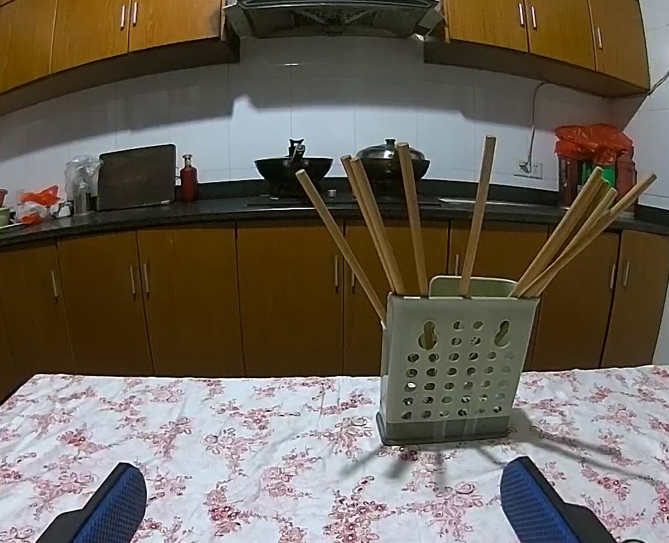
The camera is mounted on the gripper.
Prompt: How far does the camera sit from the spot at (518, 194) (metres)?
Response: It's roughly 2.073 m from the lens.

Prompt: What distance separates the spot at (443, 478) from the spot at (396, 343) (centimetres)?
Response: Around 12.3 cm, point to point.

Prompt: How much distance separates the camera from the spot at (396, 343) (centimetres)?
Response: 34.8 cm, roughly.

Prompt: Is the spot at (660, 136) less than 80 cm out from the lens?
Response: No.

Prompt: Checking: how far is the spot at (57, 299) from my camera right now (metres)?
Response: 1.504 m.

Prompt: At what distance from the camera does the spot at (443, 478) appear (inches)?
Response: Close to 12.6 in.

